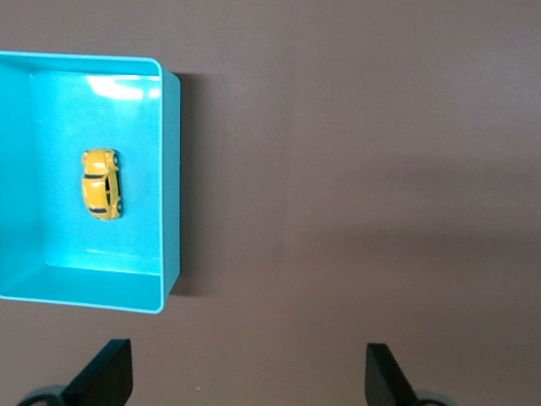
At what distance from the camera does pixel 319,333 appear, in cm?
about 62.4 centimetres
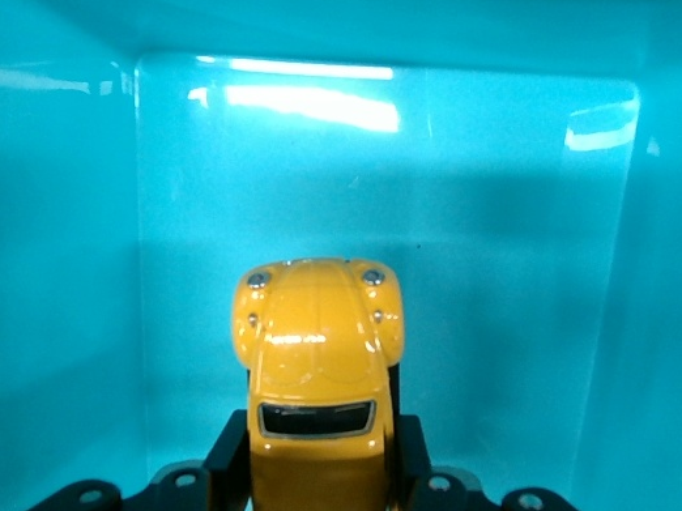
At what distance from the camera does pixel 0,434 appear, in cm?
about 16.9 centimetres
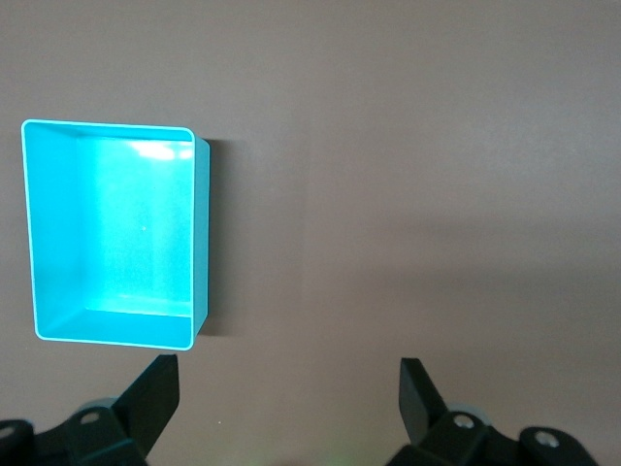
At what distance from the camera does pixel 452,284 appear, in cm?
about 63.2 centimetres
